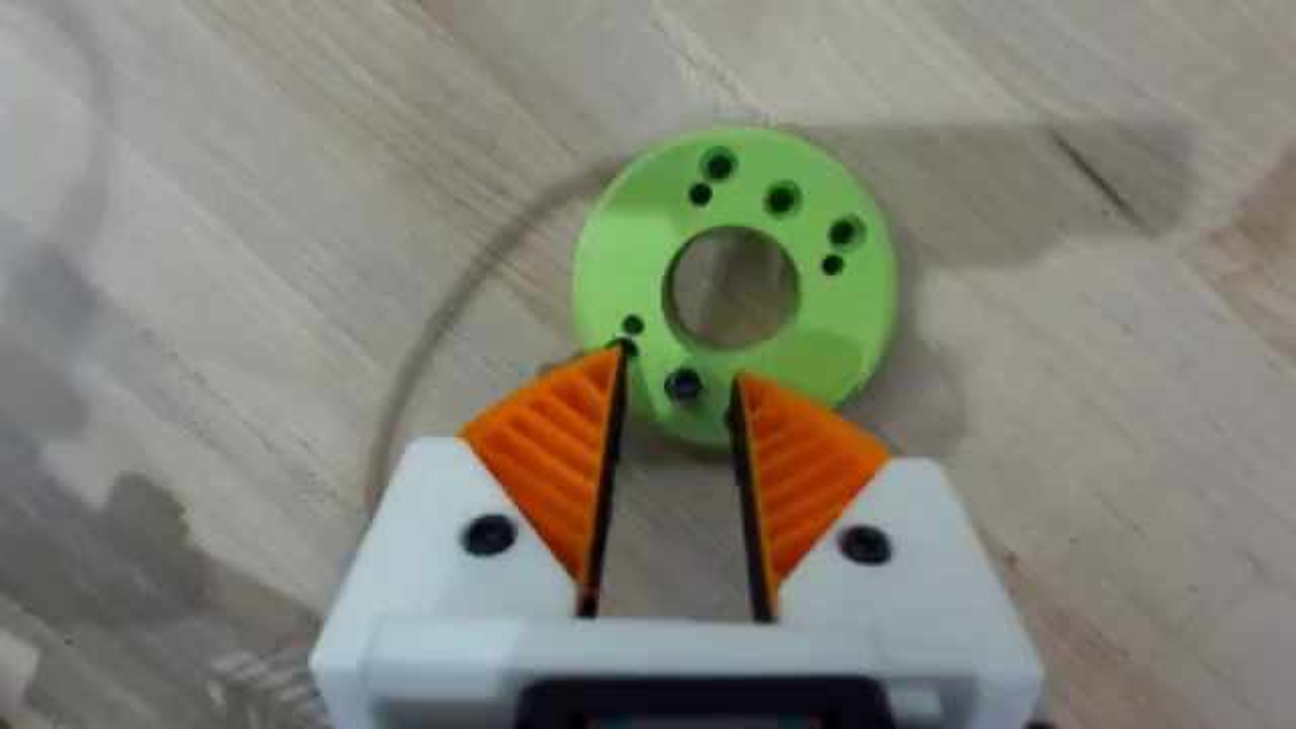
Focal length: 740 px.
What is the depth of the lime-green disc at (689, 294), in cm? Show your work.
Real size ≈ 8.9 cm
Edges: (577, 332), (886, 228)
Size in pixels = √((886 − 577)² + (332 − 228)²) = 326 px
Depth = focal length × real size / size in pixels = 740 × 8.9 / 326 = 20.2 cm
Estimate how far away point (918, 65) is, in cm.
20.1
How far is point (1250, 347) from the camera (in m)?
0.207
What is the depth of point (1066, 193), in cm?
20.4
